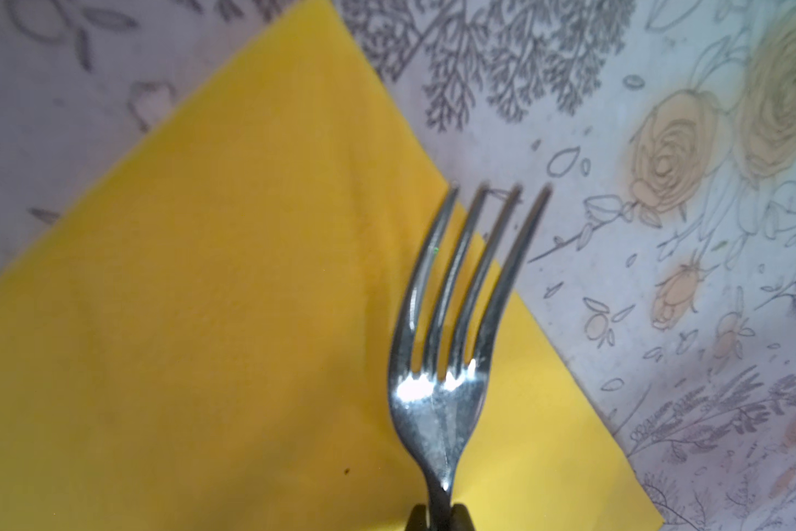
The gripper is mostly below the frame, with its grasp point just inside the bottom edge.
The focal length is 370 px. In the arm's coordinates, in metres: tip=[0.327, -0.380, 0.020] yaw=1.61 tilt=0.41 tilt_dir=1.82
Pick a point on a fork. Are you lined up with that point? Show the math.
Fork: pixel (443, 401)
Going straight down, the gripper lands at: (427, 503)
Gap right in the picture ≈ 0.002 m
Gap up in the picture ≈ 0.034 m
Picture right, in the arm's axes = (cos(yaw), sin(yaw)) = (cos(1.61), sin(1.61)) = (-0.039, 0.999)
Picture up, in the arm's axes = (-sin(yaw), cos(yaw)) = (-0.999, -0.039)
Move = gap right × picture right + gap up × picture up = 0.002 × (-0.039, 0.999) + 0.034 × (-0.999, -0.039) = (-0.034, 0.001) m
New position = tip + move = (0.327, -0.380) + (-0.034, 0.001) = (0.293, -0.379) m
Length of the move = √((-0.034)² + 0.001²) = 0.034 m
Lined up (within 0.02 m)? 0.034 ≥ 0.02, so no
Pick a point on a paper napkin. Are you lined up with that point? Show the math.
Paper napkin: pixel (185, 338)
Going straight down, the gripper lands at: (427, 503)
Gap right in the picture ≈ -0.044 m
Gap up in the picture ≈ 0.055 m
Picture right, in the arm's axes = (cos(yaw), sin(yaw)) = (cos(1.61), sin(1.61)) = (-0.039, 0.999)
Picture up, in the arm's axes = (-sin(yaw), cos(yaw)) = (-0.999, -0.039)
Move = gap right × picture right + gap up × picture up = -0.044 × (-0.039, 0.999) + 0.055 × (-0.999, -0.039) = (-0.053, -0.046) m
New position = tip + move = (0.327, -0.380) + (-0.053, -0.046) = (0.274, -0.426) m
Length of the move = √((-0.053)² + (-0.046)²) = 0.070 m
Lined up (within 0.02 m)? 0.070 ≥ 0.02, so no
